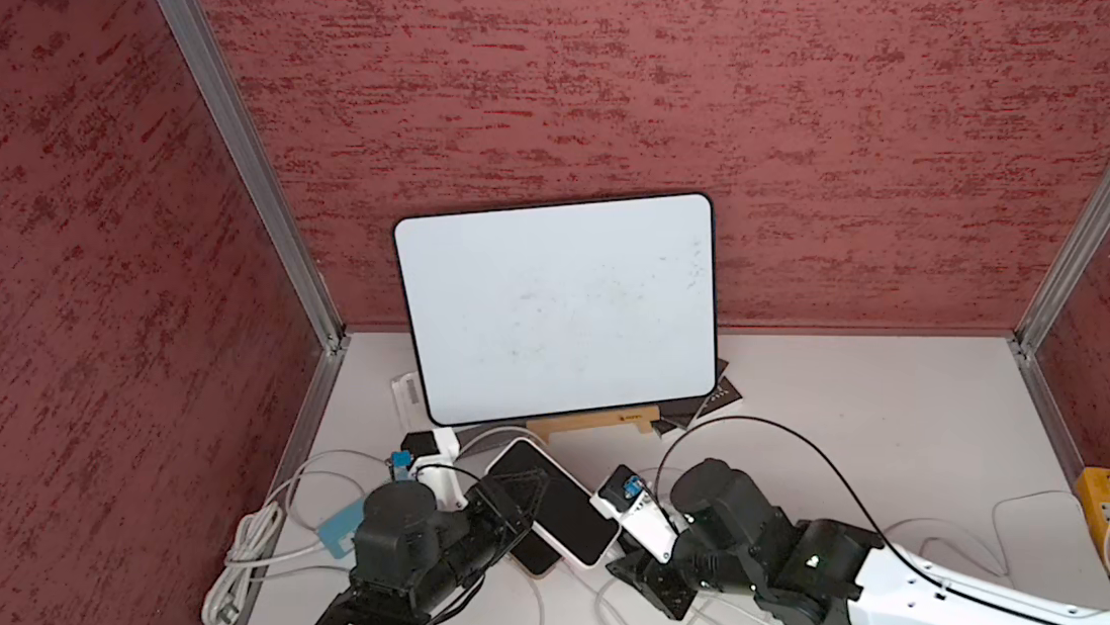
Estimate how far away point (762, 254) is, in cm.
114.6
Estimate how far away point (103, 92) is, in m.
0.75
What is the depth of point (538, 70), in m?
0.92
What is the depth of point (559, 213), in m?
0.94
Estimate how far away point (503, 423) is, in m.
1.05
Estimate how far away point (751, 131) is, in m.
0.99
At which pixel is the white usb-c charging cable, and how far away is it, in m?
(539, 599), 0.935 m
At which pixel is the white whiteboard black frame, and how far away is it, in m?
(539, 307), 0.992 m
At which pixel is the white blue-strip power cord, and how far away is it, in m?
(261, 523), 0.999 m
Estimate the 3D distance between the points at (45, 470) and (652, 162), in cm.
77.0
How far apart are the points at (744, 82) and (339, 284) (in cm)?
71.4
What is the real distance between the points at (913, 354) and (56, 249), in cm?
114.7
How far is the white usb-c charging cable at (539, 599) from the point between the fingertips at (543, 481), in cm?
23.3
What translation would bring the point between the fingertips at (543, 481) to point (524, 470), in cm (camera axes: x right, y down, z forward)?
-1.8, -1.3, -1.4
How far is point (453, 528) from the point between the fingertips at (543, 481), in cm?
12.7
